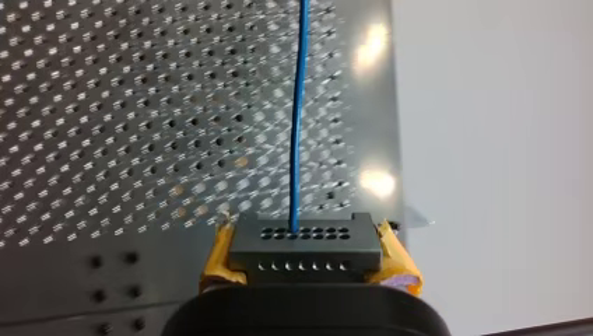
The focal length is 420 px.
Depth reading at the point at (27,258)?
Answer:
14.4 in
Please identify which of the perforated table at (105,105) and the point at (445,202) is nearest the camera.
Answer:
the perforated table at (105,105)
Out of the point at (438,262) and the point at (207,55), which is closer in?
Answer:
the point at (207,55)
